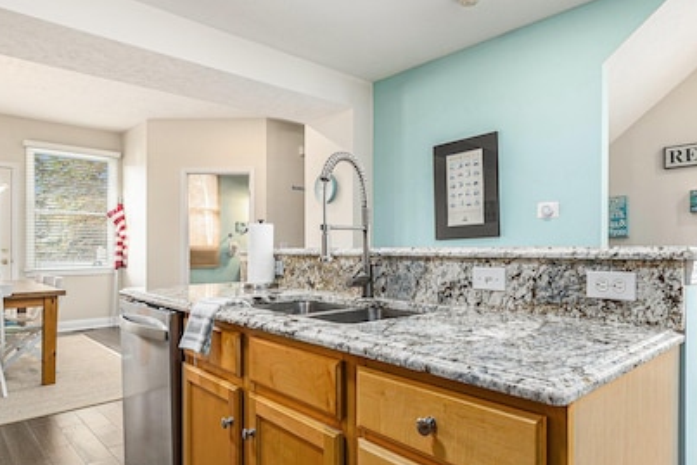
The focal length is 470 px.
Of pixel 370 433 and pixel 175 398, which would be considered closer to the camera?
pixel 370 433

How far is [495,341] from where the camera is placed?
103 centimetres

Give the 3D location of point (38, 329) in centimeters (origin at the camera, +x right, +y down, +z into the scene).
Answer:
(-254, 80, 395)

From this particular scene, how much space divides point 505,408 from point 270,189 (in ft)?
17.5

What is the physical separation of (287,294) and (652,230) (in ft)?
11.3

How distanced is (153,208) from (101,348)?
1803 millimetres

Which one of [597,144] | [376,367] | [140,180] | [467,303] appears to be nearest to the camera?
[376,367]

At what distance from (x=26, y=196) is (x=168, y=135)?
1.93m

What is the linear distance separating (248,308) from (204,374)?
0.30 meters

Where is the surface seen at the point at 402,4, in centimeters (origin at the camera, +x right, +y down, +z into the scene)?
(35, -143, 298)

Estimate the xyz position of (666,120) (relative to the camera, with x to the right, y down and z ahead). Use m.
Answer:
(2.67, -0.94, 3.84)

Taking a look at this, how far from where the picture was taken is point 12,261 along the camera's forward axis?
19.7ft

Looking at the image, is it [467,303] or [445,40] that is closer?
[467,303]

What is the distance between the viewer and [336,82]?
410 cm

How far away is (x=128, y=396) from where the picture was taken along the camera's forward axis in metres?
2.12

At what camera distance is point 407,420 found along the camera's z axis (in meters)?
0.92

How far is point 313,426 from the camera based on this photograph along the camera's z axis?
115cm

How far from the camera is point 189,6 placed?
9.87 feet

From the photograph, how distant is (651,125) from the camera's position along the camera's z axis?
394 centimetres

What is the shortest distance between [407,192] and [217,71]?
177 cm

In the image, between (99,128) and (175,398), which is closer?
(175,398)

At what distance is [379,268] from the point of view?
1.91m

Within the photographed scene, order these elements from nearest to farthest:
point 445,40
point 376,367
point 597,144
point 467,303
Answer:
point 376,367 < point 467,303 < point 597,144 < point 445,40
